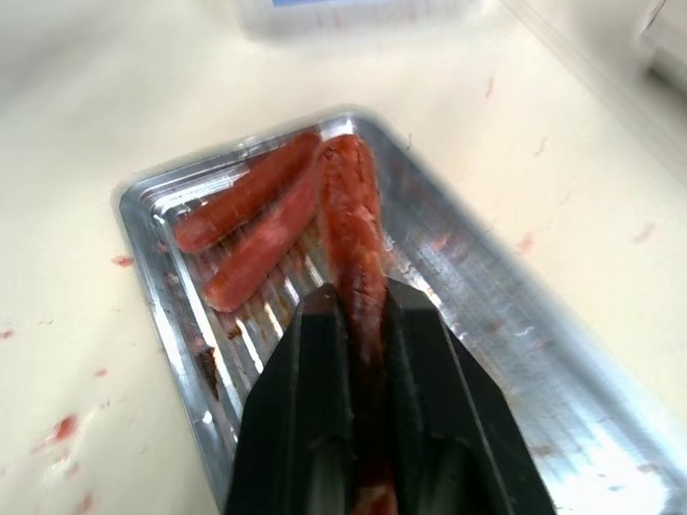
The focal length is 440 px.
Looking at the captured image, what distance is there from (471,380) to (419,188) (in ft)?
0.536

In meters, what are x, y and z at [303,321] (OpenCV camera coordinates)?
(-0.007, 0.011, 0.075)

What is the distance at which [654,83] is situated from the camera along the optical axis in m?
0.302

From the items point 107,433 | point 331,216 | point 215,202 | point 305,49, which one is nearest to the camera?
point 331,216

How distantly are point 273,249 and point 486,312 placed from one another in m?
0.092

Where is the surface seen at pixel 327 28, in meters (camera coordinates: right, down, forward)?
(-0.011, -0.160, 0.305)

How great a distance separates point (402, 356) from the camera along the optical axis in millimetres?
67

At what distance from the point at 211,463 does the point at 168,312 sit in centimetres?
6.0

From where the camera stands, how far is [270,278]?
18.4 cm

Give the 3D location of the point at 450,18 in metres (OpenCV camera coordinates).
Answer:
(0.082, -0.185, 0.338)

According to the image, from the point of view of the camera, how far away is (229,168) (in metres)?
0.213

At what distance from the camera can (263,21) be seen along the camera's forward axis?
11.37 inches

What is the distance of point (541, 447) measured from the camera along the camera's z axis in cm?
15.7

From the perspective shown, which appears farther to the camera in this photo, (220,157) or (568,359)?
(220,157)

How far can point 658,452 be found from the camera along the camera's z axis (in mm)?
158

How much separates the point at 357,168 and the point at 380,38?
265 millimetres

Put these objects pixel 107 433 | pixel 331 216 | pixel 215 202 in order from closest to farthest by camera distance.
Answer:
pixel 331 216, pixel 107 433, pixel 215 202

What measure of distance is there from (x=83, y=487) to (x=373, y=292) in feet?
0.421

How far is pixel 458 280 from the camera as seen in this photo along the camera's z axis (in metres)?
0.190

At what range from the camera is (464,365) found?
6.6 cm

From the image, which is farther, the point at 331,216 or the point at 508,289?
the point at 508,289

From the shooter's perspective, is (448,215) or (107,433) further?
(448,215)
